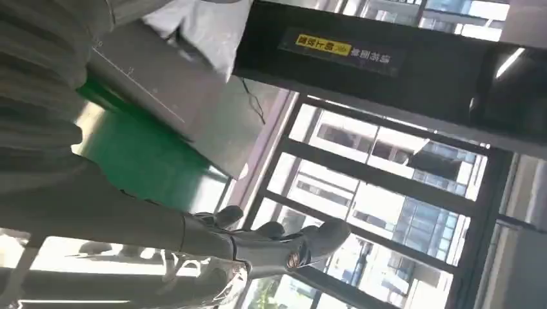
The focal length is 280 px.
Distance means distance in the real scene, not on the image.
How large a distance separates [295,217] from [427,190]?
1.271 metres

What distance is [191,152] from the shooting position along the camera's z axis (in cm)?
64.5

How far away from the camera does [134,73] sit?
1.153 feet

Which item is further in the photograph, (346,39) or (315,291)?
(315,291)

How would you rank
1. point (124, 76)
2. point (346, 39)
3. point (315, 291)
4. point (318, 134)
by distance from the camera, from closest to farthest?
point (124, 76) → point (346, 39) → point (315, 291) → point (318, 134)

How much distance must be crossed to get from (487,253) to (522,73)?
2328mm

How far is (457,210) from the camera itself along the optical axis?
2405mm

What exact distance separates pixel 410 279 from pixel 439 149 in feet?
4.140

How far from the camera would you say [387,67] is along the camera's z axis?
423 millimetres

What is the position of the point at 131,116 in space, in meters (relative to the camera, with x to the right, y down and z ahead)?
(-0.236, -0.066, 0.462)

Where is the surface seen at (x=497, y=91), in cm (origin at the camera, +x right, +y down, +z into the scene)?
(30.5, -8.9, 37.7)

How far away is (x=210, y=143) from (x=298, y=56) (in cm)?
27.9

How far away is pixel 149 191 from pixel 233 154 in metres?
0.251

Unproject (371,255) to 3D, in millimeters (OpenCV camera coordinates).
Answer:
(898, 907, 2547)

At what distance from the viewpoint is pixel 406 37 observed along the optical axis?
0.429 meters

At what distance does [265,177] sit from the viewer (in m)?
3.025

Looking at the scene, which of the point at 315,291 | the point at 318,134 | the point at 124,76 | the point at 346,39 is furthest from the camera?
the point at 318,134

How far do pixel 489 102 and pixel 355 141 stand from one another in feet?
8.948

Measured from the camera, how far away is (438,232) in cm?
246.1

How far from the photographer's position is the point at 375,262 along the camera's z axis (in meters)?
2.517

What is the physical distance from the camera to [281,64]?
474mm

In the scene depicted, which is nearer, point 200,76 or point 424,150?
point 200,76
